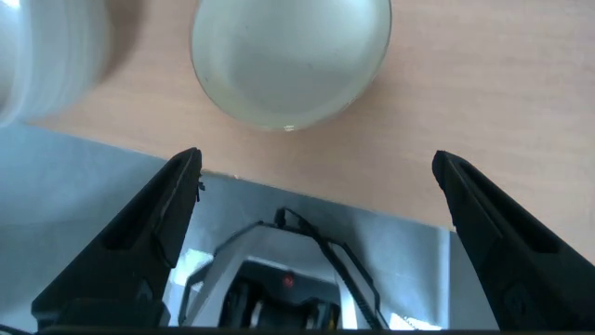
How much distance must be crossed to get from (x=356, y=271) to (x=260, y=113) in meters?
0.826

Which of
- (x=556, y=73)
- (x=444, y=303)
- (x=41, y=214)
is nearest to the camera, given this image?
(x=556, y=73)

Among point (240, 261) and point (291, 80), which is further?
point (240, 261)

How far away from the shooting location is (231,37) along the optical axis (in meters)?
0.260

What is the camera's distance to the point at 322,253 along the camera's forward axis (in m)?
0.920

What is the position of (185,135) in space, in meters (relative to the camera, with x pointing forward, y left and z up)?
(0.270, 0.099, 0.028)

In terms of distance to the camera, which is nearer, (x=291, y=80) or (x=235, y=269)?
(x=291, y=80)

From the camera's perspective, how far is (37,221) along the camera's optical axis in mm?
565

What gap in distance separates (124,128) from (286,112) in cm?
15.6

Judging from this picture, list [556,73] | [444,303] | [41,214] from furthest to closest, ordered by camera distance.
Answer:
[444,303]
[41,214]
[556,73]

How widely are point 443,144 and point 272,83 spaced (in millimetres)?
143

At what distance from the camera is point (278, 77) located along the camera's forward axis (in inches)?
10.23

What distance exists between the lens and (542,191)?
0.210 m

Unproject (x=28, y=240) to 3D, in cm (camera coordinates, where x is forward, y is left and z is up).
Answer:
(55.7, 49.2, -13.3)

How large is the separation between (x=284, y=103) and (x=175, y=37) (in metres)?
0.128

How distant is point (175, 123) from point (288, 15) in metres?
0.135

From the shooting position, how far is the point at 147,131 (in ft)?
0.914

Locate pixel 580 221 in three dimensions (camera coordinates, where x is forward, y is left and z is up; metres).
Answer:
(0.203, -0.187, -0.036)

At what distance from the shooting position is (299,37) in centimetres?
25.9

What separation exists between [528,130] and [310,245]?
30.16 inches

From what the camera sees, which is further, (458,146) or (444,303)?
(444,303)

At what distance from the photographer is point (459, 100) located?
228 millimetres

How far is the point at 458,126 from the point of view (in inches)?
8.89
